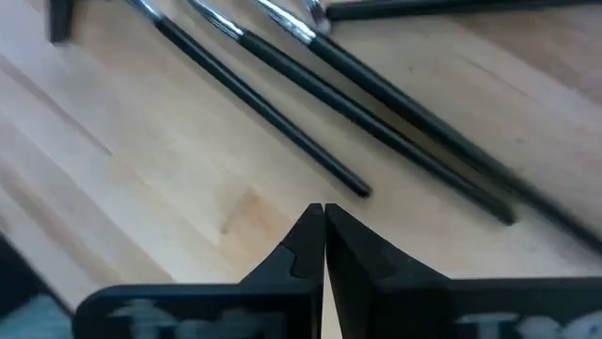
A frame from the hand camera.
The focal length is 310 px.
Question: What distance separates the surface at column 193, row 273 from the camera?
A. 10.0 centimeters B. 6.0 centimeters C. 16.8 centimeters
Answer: C

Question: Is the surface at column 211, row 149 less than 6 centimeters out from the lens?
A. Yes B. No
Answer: B

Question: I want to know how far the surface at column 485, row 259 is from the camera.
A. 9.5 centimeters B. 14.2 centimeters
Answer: A

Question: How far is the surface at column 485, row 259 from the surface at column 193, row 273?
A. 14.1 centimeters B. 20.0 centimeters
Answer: A

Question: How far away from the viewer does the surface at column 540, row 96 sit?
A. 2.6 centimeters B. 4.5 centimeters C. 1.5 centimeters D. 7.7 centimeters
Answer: D

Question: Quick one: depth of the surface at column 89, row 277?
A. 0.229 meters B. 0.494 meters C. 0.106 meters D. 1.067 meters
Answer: A

